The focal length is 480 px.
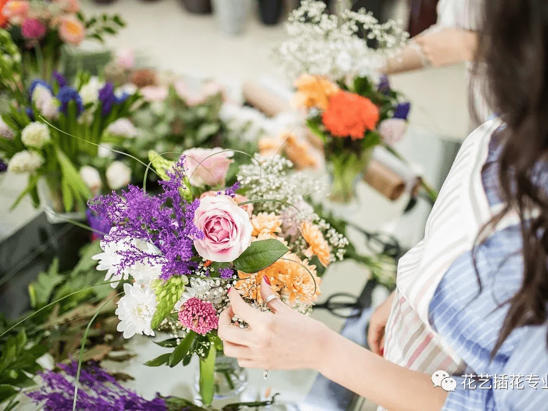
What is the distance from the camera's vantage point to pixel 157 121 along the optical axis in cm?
143

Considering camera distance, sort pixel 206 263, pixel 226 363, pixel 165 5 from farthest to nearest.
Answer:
pixel 165 5 > pixel 226 363 > pixel 206 263

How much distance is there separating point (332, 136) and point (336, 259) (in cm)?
35

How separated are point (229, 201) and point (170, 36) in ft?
11.8

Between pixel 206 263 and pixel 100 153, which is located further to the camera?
pixel 100 153

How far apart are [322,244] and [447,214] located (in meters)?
0.20

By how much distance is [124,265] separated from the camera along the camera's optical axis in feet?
1.92

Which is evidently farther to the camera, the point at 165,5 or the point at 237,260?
the point at 165,5

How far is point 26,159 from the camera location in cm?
107

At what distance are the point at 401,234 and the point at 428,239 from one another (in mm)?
659

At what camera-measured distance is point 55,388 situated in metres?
0.76

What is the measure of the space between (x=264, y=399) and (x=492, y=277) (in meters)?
0.51

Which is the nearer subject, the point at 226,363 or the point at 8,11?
the point at 226,363

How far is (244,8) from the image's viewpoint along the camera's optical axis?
12.7ft

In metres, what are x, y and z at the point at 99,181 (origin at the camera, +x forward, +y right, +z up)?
(1.21, -0.44, 0.06)

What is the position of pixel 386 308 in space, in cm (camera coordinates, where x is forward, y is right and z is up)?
(88, 21, -19)

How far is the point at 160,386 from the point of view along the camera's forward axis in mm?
876

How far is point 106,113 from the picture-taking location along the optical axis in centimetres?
122

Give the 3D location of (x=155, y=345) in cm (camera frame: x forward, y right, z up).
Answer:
(87, -22, -25)

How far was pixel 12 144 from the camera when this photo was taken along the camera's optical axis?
3.64 feet

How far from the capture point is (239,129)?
58.3 inches

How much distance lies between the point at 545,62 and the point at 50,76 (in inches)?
60.7

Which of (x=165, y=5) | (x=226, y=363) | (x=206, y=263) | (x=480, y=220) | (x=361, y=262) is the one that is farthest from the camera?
(x=165, y=5)
